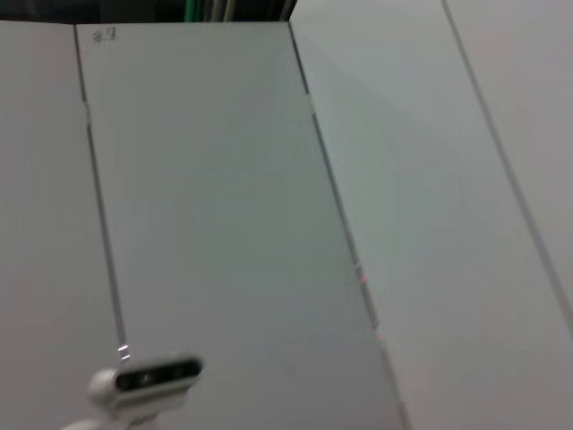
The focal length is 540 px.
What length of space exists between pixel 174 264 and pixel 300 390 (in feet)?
0.89

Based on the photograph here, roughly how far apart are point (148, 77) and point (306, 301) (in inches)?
17.96

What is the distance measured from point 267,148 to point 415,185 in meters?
0.30

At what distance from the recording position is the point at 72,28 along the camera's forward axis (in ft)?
2.94

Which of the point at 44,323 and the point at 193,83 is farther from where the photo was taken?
the point at 193,83

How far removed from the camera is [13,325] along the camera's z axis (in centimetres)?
74.7

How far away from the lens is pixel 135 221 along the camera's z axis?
32.82 inches

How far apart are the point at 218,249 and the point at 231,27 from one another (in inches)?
16.71

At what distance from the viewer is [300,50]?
102.5cm

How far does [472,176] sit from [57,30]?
687mm

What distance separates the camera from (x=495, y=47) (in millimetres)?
597

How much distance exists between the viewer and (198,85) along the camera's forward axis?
36.96 inches

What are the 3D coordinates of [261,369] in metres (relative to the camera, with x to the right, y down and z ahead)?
(-0.046, 0.230, 0.818)

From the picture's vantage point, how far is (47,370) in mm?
744

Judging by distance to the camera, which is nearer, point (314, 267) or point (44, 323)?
point (44, 323)

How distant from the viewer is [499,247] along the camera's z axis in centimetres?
62.3

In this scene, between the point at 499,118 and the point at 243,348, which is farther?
the point at 243,348

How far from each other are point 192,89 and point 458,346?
0.59 metres

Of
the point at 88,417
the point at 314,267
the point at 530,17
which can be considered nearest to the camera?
the point at 530,17

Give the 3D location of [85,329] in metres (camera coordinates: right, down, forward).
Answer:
(-0.292, 0.159, 0.771)

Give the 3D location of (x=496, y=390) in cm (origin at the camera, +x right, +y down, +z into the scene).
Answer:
(23.9, 20.4, 64.2)

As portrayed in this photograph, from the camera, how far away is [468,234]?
666 mm

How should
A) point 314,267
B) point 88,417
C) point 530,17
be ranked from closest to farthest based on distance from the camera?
point 530,17, point 88,417, point 314,267
